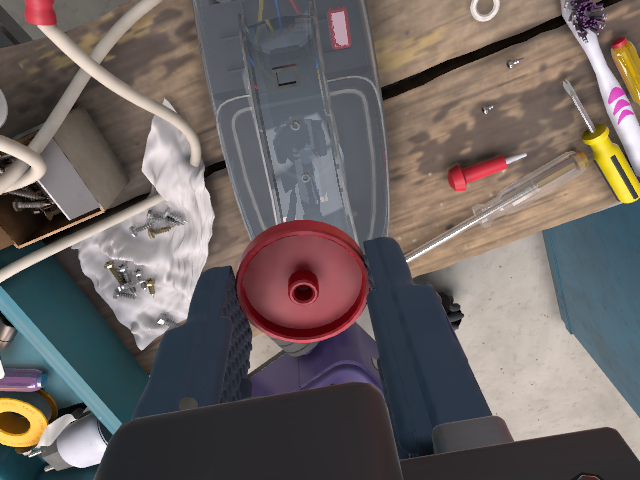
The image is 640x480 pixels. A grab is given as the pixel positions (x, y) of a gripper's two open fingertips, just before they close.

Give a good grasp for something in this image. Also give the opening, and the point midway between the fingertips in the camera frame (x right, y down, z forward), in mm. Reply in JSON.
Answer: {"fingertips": [[479, 188], [480, 145]], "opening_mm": 29, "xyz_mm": [102, -47, 313]}

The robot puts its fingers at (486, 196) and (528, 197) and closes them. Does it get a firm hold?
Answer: No

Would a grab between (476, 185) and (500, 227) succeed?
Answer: Yes

